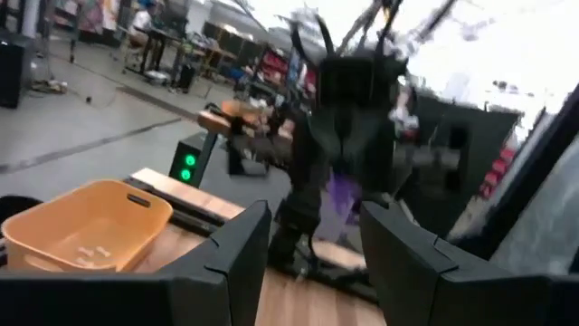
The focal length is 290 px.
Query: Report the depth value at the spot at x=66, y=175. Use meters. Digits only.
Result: 1.99
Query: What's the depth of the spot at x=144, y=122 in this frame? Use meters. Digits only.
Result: 3.46
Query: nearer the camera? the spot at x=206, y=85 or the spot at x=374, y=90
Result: spot at x=374, y=90
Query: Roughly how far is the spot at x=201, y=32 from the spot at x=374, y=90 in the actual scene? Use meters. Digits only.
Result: 5.52
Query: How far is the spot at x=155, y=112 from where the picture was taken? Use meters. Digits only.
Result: 3.96
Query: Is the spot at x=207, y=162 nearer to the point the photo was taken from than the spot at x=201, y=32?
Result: Yes
